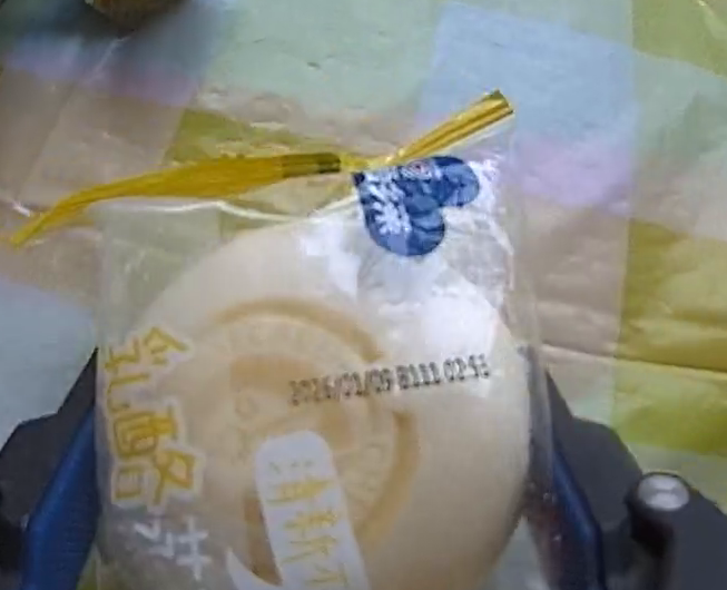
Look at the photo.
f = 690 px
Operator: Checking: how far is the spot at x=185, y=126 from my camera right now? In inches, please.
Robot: 6 in
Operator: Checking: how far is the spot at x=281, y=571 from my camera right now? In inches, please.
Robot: 3 in
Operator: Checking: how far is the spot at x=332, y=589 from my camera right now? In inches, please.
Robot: 3 in
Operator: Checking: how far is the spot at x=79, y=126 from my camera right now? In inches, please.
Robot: 6 in
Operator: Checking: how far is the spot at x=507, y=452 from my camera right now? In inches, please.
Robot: 3 in
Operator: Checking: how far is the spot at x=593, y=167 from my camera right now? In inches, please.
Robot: 6 in
